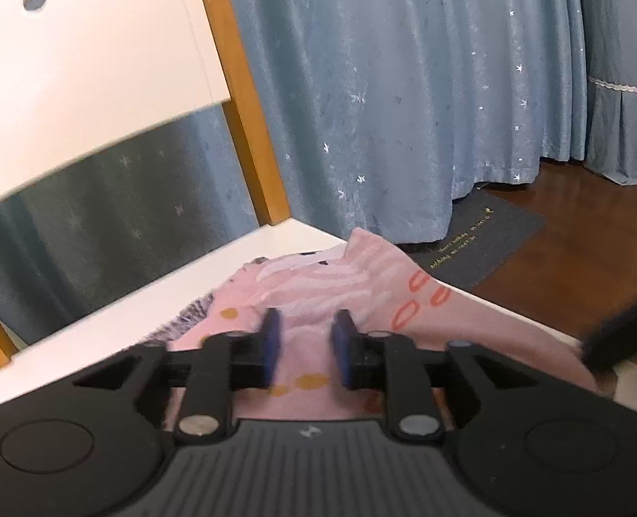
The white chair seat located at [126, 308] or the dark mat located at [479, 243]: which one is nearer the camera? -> the white chair seat
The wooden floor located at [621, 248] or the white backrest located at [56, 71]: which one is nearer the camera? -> the white backrest
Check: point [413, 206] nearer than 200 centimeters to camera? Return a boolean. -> true
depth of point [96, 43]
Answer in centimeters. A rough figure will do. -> about 25 centimeters
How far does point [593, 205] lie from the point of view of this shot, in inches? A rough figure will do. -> about 39 inches
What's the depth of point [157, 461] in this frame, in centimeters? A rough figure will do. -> about 5 centimeters
